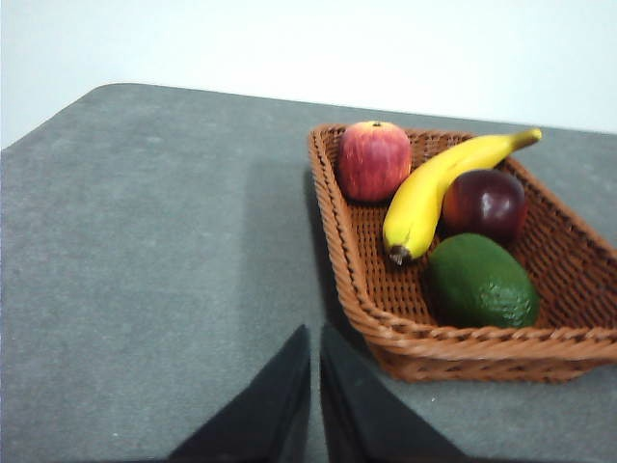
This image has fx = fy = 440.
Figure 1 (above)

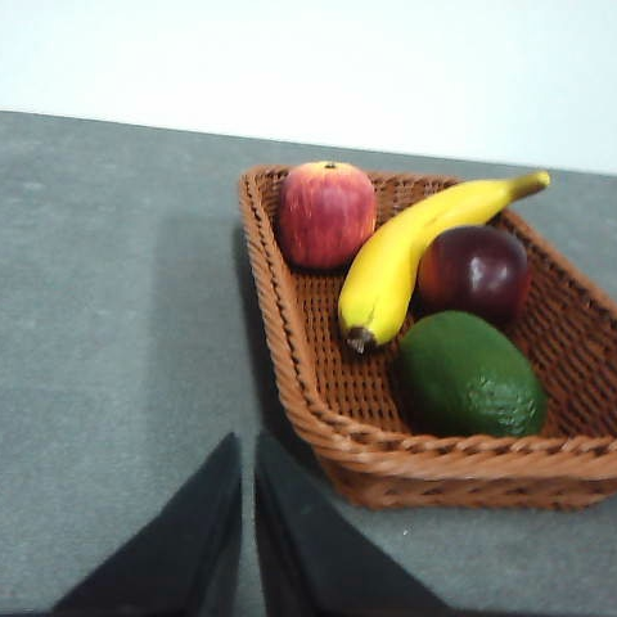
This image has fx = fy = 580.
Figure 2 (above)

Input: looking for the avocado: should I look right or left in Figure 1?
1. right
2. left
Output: 1.
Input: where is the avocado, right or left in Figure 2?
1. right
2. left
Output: 1.
